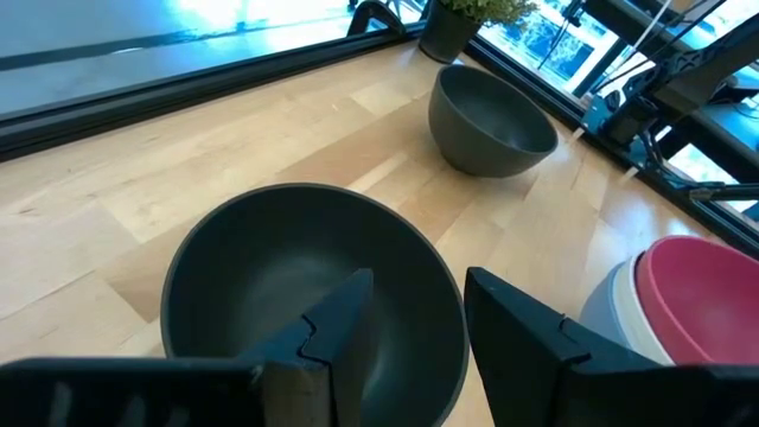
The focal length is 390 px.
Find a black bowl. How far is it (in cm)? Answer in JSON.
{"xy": [476, 107], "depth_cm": 49.0}
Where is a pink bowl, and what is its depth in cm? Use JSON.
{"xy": [696, 278], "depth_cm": 32.5}
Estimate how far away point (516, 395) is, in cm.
7.2
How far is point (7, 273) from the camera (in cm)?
20.9
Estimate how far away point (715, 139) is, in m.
0.849
